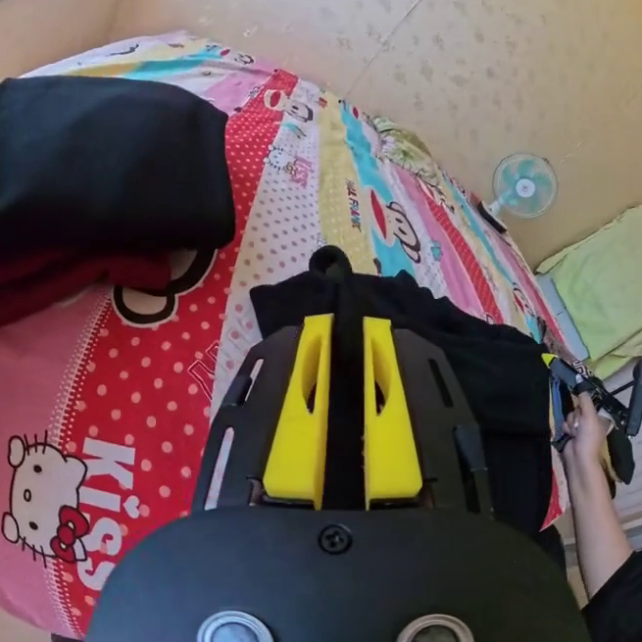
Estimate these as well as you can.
Q1. Where along the depth axis is the spot at pixel column 524, row 304, counting from the camera?
A1. 35.6 inches

Q2. Can you tell how much farther the camera is from the spot at pixel column 547, row 163 than from the spot at pixel column 366, row 567?
A2. 39.9 inches

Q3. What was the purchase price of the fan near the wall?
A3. The photo cannot show that.

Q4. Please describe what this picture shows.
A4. A gripper with yellow fingers is positioned at dark cloth on a bed covered with a colourful cartoon-print sheet, with a folded dark item to the left, a fan near the wall and a person's arm holding a device at the right.

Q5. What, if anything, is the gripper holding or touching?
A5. Black fabric

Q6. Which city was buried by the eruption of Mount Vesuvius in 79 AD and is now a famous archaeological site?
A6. Pompeii was buried by the eruption of Mount Vesuvius in 79 AD.

